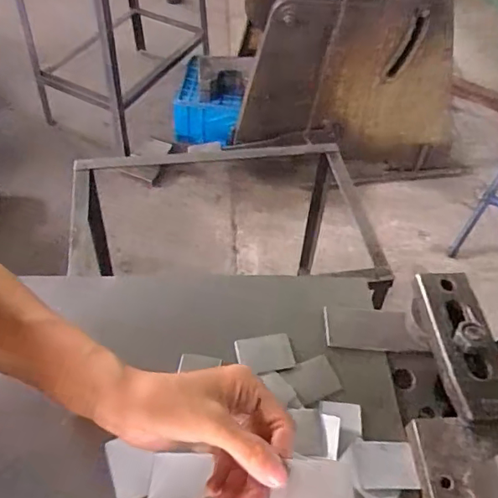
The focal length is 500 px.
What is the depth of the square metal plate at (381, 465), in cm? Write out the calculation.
Opposite edges: (352, 465), (415, 465)
Real size: about 4.9 cm
Apparent size = 415 - 352 = 63 px
Distance = focal length * real size / apparent size = 500 * 4.9 / 63 = 38.9 cm
